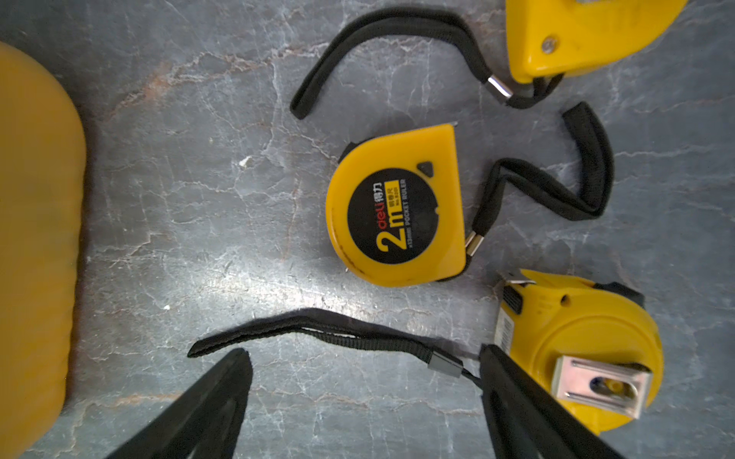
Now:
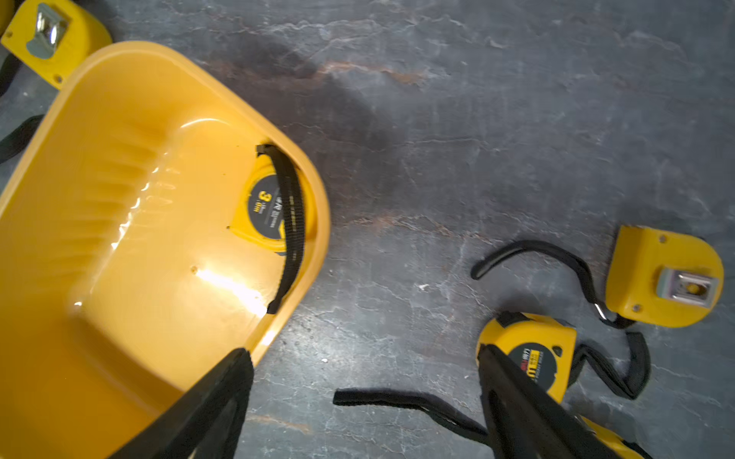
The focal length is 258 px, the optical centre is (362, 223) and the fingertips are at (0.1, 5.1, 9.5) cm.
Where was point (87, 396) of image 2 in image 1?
out of view
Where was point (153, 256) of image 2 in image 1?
out of view
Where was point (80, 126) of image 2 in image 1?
out of view
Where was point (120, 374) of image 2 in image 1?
out of view
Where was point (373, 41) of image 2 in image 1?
out of view
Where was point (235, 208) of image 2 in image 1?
out of view
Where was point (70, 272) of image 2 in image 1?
out of view
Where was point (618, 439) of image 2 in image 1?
[585, 284]
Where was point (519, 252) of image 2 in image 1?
[354, 48]
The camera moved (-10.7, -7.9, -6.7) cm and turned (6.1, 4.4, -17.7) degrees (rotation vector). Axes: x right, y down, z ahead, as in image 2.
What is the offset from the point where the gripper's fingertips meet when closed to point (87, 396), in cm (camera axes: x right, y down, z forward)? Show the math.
Same point in image 1: out of view, so can't triangulate
Estimated depth: about 17.7 cm
Right of the camera: about -19.0 cm
Down from the camera: about 11.1 cm
Offset = (right, down, depth) - fingertips = (-19.0, 11.1, 17.7) - (0.1, 5.1, 9.5) = (-19.1, 6.0, 8.2) cm
Between the fingers? no
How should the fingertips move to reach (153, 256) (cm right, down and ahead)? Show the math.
Same point in image 1: out of view, so can't triangulate
Estimated depth: about 20.7 cm
Right of the camera: about -16.8 cm
Down from the camera: about 2.5 cm
Offset = (right, down, depth) - fingertips = (-16.8, 2.5, 20.7) - (0.1, 5.1, 9.5) = (-16.9, -2.6, 11.2) cm
Between the fingers? no
